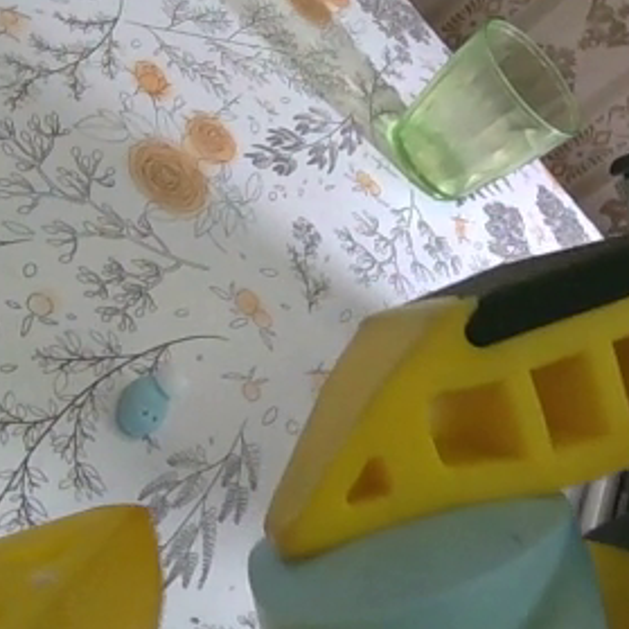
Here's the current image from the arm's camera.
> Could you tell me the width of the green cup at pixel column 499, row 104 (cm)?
approximately 7.1 centimetres
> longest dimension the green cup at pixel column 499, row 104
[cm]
approximately 11.1 centimetres
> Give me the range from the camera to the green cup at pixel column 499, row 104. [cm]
approximately 48.1 centimetres
